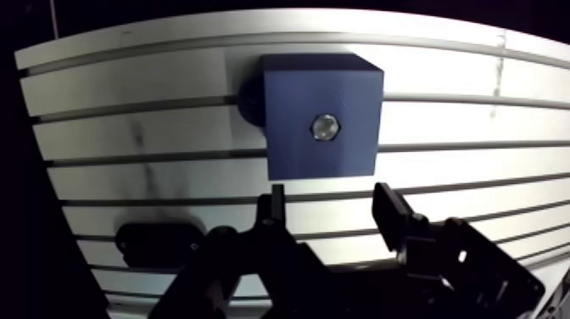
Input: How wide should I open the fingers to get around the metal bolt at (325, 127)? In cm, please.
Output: 1.8 centimeters
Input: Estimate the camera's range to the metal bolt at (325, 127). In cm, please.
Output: 20.2 centimeters
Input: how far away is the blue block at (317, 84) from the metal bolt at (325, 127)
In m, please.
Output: 0.028 meters
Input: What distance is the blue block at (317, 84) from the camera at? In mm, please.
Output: 189 millimeters
